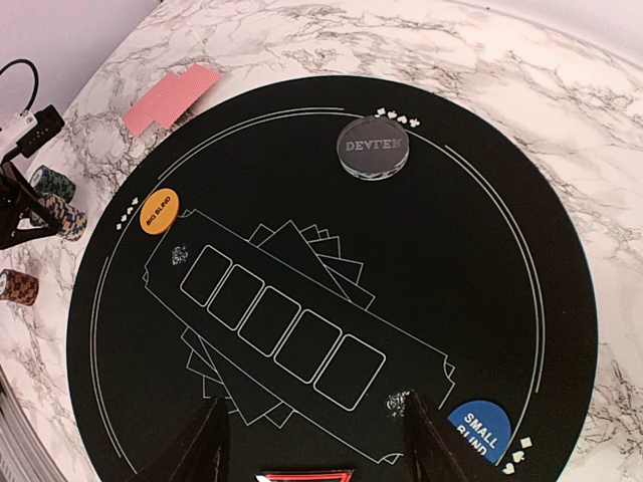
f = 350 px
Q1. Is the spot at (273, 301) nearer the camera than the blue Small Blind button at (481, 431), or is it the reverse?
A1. the blue Small Blind button at (481, 431)

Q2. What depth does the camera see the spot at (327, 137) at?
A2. 30 cm

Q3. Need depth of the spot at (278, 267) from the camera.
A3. 27 cm

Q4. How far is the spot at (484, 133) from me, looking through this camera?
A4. 26 cm

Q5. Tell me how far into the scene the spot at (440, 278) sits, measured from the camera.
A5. 23 cm

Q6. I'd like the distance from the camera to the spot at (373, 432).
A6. 20 cm

